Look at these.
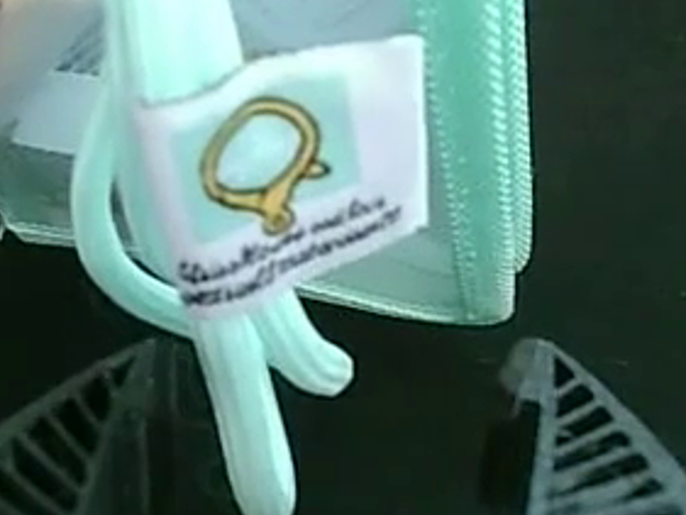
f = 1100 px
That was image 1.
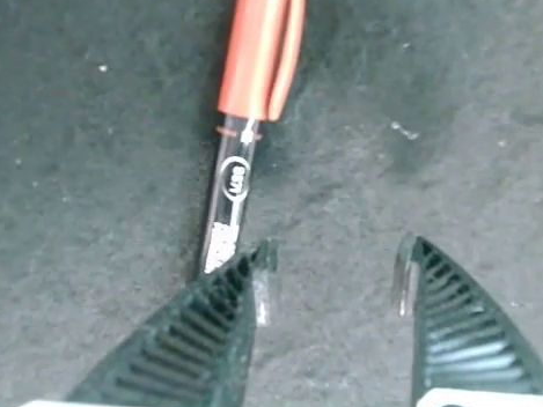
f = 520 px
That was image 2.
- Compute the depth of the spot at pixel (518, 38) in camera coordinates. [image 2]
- around 5.6 inches
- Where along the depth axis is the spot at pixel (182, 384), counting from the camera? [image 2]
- around 3.5 inches
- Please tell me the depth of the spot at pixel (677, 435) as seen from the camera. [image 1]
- around 9.7 inches
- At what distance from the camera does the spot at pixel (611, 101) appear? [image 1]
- around 12.7 inches
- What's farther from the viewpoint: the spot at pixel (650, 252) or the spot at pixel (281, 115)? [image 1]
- the spot at pixel (650, 252)
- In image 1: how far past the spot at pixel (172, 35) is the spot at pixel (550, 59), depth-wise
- around 9.0 inches
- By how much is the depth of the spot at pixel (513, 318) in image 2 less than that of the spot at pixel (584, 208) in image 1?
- 4.7 inches
